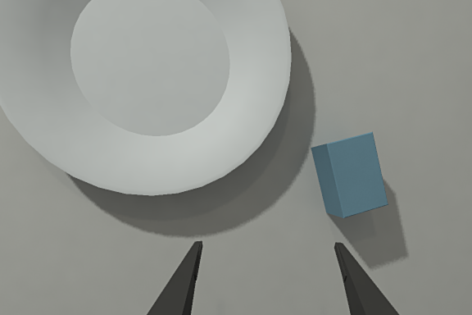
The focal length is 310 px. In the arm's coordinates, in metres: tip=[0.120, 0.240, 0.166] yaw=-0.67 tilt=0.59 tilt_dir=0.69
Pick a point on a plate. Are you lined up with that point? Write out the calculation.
Plate: at (144, 84)
Going straight down, the gripper lands at: (250, 223)
Error right in the image ≈ -0.072 m
Error up in the image ≈ 0.093 m
Image right, in the arm's axes = (cos(yaw), sin(yaw)) = (cos(-0.67), sin(-0.67)) = (0.784, -0.621)
Image up, in the arm's axes = (-sin(yaw), cos(yaw)) = (0.621, 0.784)
Move = error right × image right + error up × image up = -0.072 × (0.784, -0.621) + 0.093 × (0.621, 0.784) = (0.001, 0.118) m
Goal = tip + move = (0.120, 0.240) + (0.001, 0.118) = (0.121, 0.358) m
Length of the move = √(0.001² + 0.118²) = 0.118 m
Lined up (within 0.02 m)? 0.118 ≥ 0.02, so no
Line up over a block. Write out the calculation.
Block: at (350, 175)
Going straight down, the gripper lands at: (250, 223)
Error right in the image ≈ 0.060 m
Error up in the image ≈ 0.036 m
Image right, in the arm's axes = (cos(yaw), sin(yaw)) = (cos(-0.67), sin(-0.67)) = (0.784, -0.621)
Image up, in the arm's axes = (-sin(yaw), cos(yaw)) = (0.621, 0.784)
Move = error right × image right + error up × image up = 0.060 × (0.784, -0.621) + 0.036 × (0.621, 0.784) = (0.069, -0.009) m
Goal = tip + move = (0.120, 0.240) + (0.069, -0.009) = (0.189, 0.231) m
Length of the move = √(0.069² + (-0.009)²) = 0.070 m
Lined up already (within 0.02 m)? 0.070 ≥ 0.02, so no
